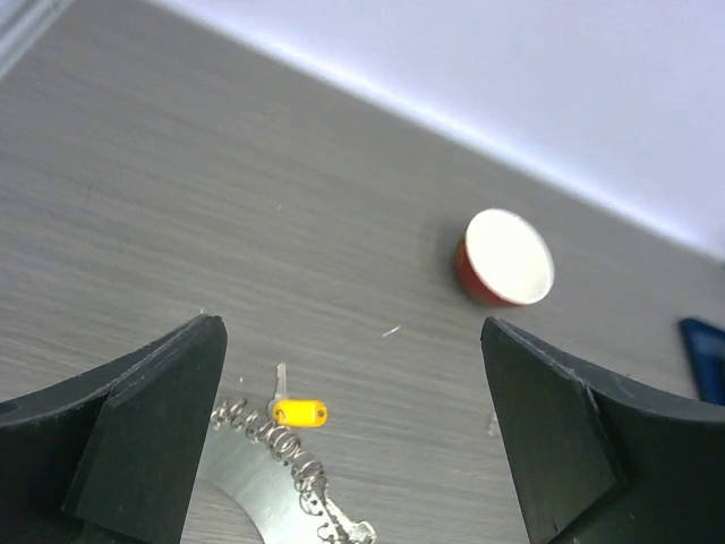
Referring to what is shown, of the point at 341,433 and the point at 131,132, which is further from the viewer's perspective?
the point at 131,132

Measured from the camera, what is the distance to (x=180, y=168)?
17.56 inches

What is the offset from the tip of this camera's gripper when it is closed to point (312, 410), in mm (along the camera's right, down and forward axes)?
(-42, 101, 239)

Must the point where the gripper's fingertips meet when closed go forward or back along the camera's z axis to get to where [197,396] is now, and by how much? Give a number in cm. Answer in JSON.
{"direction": "back", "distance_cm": 2.5}

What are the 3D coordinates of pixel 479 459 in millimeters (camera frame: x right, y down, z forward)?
(114, 181, 434)

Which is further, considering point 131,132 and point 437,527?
point 131,132

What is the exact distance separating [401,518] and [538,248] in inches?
12.78

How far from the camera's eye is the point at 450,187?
60.0 cm

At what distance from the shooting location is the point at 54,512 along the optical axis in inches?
2.66

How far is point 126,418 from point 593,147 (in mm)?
727

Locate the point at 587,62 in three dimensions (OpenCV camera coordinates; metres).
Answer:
(0.282, -0.267, 0.555)

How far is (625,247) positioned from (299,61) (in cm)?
57.2

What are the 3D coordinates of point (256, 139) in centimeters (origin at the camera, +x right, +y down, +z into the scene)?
(-12.1, -15.2, 50.2)

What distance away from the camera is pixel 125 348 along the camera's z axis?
352 mm

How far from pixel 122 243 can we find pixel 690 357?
0.743m

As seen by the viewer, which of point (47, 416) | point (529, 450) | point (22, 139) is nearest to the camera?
point (47, 416)

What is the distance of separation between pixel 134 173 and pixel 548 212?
553 millimetres

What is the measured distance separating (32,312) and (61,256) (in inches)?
2.01

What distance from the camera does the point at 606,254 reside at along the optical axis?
2.219 feet

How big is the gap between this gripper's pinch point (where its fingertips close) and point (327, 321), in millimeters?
289

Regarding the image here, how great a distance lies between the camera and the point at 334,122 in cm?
56.6

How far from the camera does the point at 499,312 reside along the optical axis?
1.748ft

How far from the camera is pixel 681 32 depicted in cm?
51.0

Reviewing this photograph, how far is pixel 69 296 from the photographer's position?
352mm

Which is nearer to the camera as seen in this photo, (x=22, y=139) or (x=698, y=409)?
(x=698, y=409)

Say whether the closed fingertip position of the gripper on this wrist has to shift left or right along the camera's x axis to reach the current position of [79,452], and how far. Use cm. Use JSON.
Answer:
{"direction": "left", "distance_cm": 4.3}

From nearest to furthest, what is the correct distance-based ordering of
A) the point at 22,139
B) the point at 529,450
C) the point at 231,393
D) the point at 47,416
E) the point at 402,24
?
the point at 47,416 → the point at 529,450 → the point at 231,393 → the point at 22,139 → the point at 402,24
